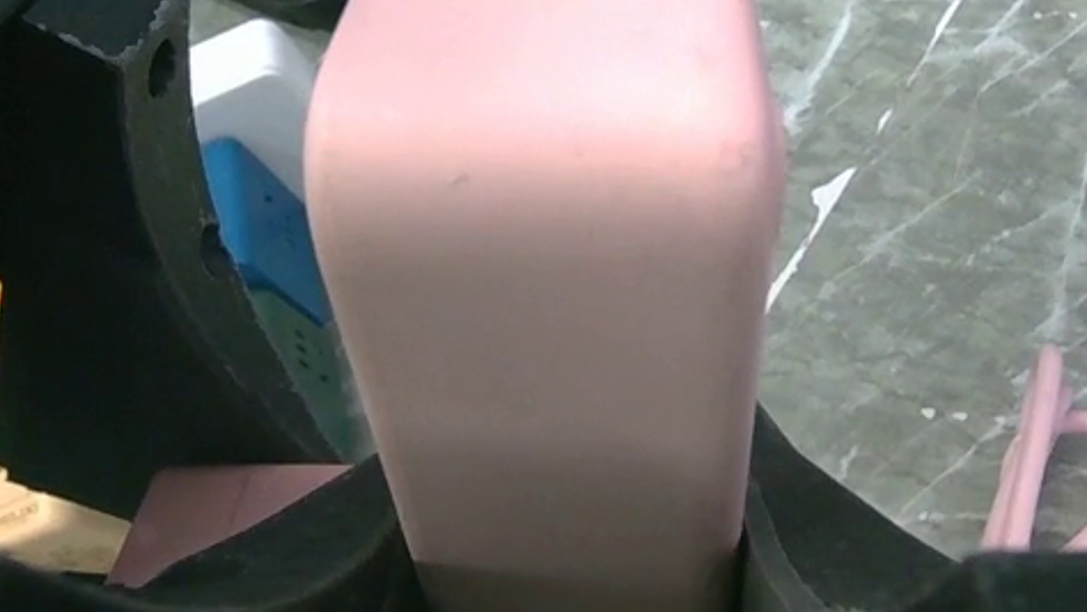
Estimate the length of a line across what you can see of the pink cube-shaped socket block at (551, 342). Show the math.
Real span ≈ 2.9 cm
Opposite edges: (345, 342), (760, 342)
Span in the image = 760 − 345 = 415 px
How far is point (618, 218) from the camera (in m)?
0.06
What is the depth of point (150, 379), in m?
0.15
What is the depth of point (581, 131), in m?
0.06
